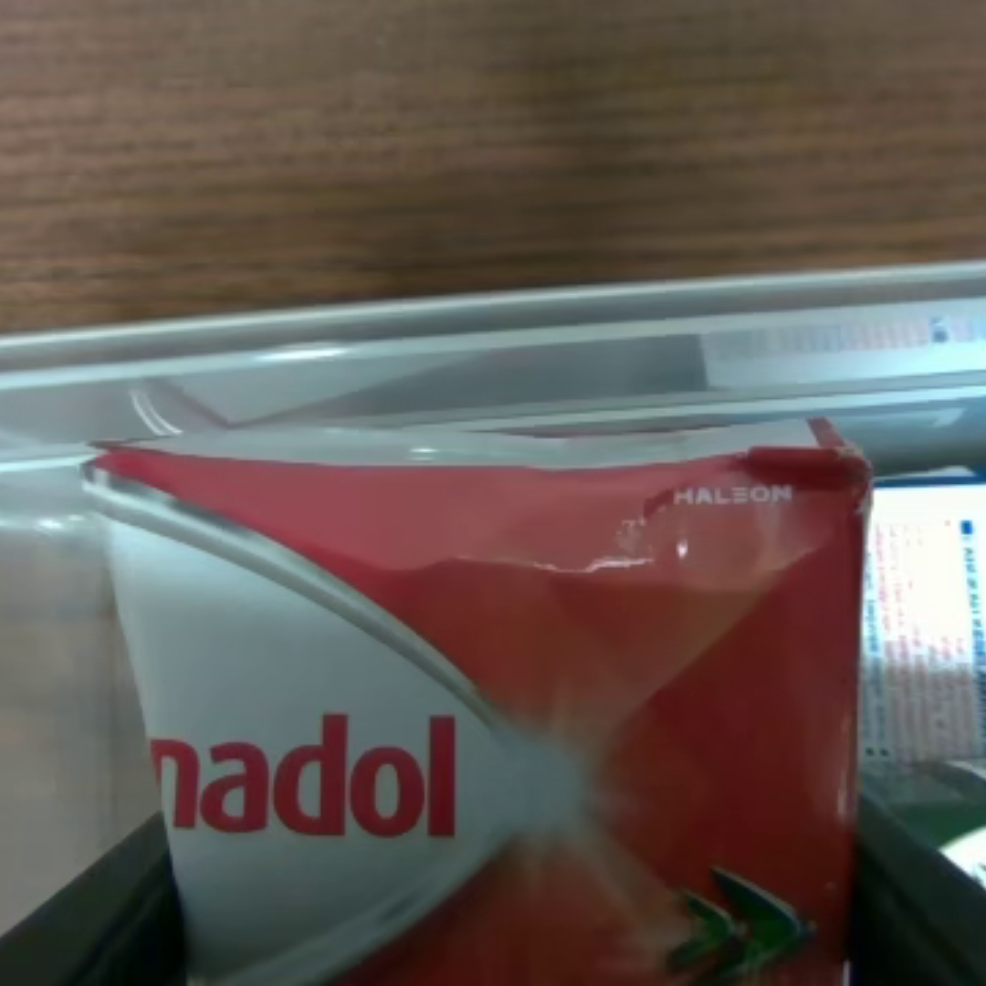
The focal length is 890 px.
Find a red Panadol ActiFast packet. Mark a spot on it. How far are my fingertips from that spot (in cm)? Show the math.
Where the fingertips would meet: at (488, 809), depth: about 9.5 cm
Red Panadol ActiFast packet: at (494, 642), depth: about 6.7 cm
Forward = object depth - fingertip depth = 6.7 - 9.5 = -2.8 cm
Right of the fingertips: about 0.1 cm
Down from the fingertips: about -2.3 cm
Straight-line distance = sqrt(forward^2 + right^2 + down^2) = sqrt((-2.8)^2 + 0.1^2 + (-2.3)^2) = 3.6 cm
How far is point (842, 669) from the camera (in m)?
0.070
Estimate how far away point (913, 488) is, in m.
0.148
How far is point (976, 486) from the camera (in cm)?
14.9
